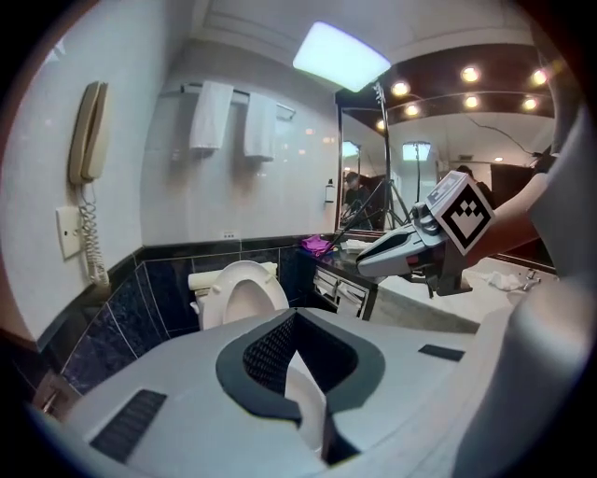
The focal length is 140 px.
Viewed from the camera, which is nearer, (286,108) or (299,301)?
(286,108)

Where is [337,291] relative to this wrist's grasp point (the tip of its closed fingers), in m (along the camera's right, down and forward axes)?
(0.193, 0.209, 0.537)

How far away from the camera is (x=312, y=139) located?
2.684 feet

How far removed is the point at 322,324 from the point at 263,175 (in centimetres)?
74.9

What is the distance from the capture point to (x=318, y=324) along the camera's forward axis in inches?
3.11

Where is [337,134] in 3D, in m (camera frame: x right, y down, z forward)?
(0.320, -0.800, 0.930)

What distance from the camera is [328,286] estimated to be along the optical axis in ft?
2.250

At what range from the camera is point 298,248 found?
0.904m

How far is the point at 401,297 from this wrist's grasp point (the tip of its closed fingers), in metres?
0.485

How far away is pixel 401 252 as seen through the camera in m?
0.155

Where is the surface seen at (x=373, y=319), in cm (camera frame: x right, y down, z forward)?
(32.3, 34.1, 49.5)

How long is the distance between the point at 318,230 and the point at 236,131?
772mm

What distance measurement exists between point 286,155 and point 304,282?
0.778 metres

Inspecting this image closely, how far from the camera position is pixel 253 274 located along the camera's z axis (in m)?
0.553

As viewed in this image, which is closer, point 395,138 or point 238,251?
point 238,251

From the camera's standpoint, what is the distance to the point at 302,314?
0.095 meters

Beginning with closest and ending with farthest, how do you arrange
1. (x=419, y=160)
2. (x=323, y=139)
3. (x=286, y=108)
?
(x=286, y=108), (x=323, y=139), (x=419, y=160)

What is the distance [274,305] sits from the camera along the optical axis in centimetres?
59.3

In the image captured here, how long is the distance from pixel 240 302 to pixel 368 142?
166.7cm

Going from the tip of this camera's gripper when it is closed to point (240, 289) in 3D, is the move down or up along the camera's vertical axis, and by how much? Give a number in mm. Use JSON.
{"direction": "down", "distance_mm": 155}

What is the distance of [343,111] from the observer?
914mm

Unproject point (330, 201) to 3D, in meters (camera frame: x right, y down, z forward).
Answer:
(0.232, -0.246, 0.912)

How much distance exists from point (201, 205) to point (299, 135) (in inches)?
27.38

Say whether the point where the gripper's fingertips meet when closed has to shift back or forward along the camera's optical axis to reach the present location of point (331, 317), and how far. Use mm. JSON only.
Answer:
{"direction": "back", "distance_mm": 22}

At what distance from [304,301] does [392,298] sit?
28.13 inches

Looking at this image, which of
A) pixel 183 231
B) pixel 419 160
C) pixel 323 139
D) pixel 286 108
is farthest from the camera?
pixel 419 160
